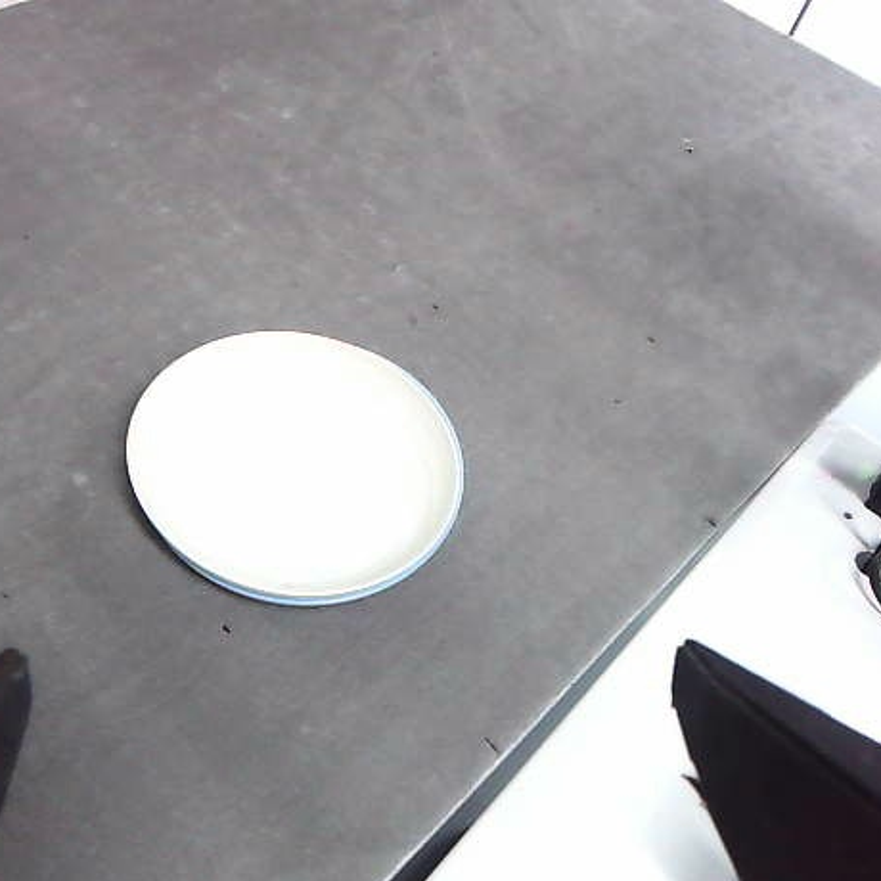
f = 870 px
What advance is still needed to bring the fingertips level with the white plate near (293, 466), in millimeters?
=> Roughly 416 millimeters.
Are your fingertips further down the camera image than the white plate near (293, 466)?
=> Yes.
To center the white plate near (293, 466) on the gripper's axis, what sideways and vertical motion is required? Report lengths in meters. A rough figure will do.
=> Move 0.04 meters to the left and 0.13 meters down.
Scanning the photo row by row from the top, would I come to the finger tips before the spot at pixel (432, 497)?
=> No.
